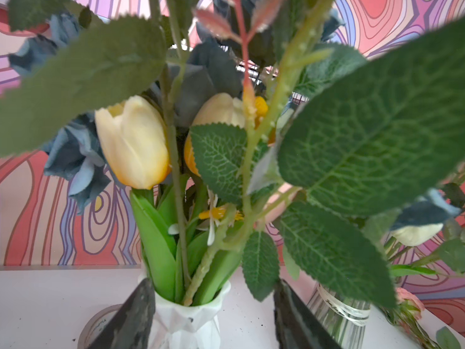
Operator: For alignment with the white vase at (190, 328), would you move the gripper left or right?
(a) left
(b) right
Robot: a
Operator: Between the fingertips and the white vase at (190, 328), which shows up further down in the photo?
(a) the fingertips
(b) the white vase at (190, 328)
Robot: b
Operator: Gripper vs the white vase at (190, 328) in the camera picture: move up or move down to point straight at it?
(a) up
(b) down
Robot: b
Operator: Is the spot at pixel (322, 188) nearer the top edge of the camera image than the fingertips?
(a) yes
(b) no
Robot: a
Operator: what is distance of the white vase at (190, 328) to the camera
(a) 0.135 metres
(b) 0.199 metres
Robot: a
